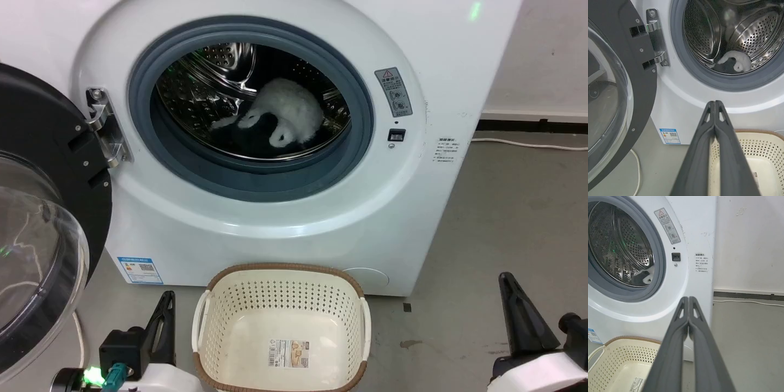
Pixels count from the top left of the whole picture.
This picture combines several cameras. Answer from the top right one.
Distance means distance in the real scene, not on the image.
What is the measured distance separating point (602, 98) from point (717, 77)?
0.303 meters

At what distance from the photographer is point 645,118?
380 mm

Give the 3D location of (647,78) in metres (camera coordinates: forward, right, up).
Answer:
(0.342, -0.092, 0.046)

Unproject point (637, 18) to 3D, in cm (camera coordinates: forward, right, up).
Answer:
(28.2, -9.6, 15.9)

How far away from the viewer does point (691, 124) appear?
0.516m

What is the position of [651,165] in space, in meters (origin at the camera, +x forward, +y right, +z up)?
(0.601, -0.141, -0.285)

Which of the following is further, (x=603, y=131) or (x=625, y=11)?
(x=603, y=131)

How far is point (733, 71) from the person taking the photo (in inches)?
19.17

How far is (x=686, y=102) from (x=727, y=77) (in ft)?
0.550

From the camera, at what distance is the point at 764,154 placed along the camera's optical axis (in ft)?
1.618

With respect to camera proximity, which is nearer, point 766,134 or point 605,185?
point 766,134

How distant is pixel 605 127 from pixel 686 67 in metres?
0.236

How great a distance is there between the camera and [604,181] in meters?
0.592

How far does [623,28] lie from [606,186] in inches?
23.41

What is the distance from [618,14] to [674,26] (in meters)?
0.118

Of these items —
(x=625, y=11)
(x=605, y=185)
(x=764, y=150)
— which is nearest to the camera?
(x=625, y=11)

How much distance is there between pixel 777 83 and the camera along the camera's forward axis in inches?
13.92

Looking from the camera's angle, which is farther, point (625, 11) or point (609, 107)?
point (609, 107)

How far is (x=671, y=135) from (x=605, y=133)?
296 mm

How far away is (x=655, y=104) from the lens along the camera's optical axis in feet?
1.578

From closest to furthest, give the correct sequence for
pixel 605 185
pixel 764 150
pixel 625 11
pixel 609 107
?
pixel 625 11 → pixel 609 107 → pixel 764 150 → pixel 605 185

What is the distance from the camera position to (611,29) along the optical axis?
0.255 metres

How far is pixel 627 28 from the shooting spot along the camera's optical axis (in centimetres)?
27.4
